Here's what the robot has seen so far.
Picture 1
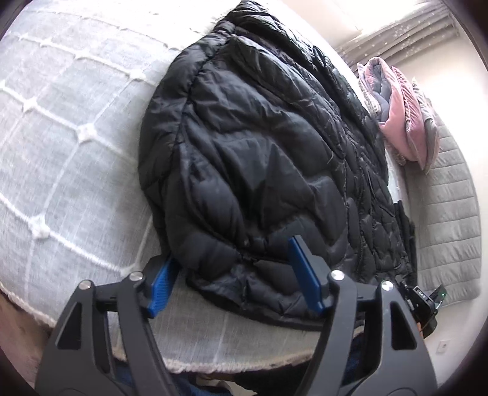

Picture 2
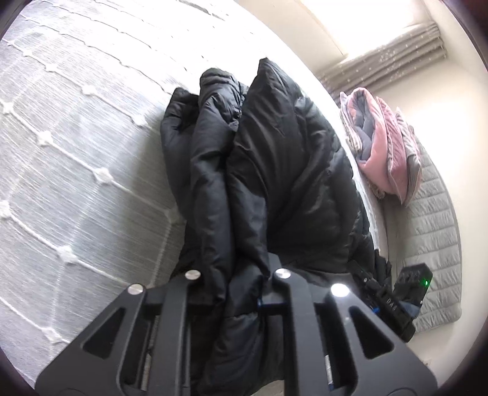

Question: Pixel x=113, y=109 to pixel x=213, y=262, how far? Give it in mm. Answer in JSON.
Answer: {"value_mm": 172}

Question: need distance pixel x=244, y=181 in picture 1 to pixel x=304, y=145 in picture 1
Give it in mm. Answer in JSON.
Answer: {"value_mm": 66}

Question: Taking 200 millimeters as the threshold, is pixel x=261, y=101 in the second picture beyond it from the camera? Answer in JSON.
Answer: {"value": false}

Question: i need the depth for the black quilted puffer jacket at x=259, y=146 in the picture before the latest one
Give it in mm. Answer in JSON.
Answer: {"value_mm": 126}

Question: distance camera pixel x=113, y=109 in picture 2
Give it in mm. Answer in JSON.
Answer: {"value_mm": 144}

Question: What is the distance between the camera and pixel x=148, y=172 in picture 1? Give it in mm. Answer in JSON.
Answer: {"value_mm": 101}

